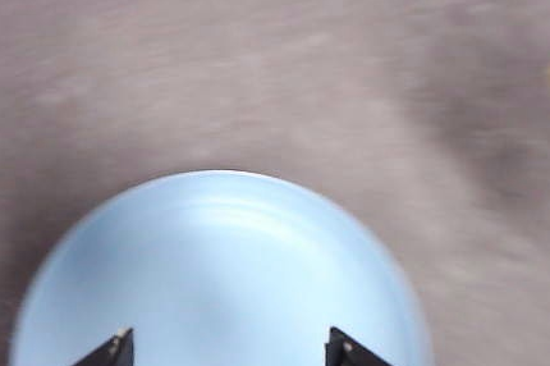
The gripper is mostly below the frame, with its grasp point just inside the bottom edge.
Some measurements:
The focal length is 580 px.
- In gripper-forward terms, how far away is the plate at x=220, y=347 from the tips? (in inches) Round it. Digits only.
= 6
